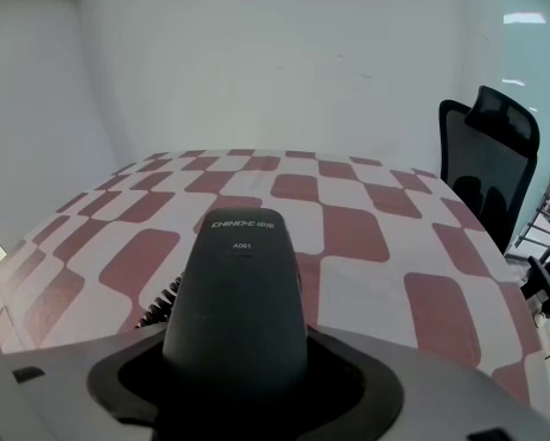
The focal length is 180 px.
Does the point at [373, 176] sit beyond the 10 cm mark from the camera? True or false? True
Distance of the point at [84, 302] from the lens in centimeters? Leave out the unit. 9.4
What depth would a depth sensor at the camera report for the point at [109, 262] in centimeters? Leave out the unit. 13.5
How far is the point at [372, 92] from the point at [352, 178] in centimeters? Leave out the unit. 74.2
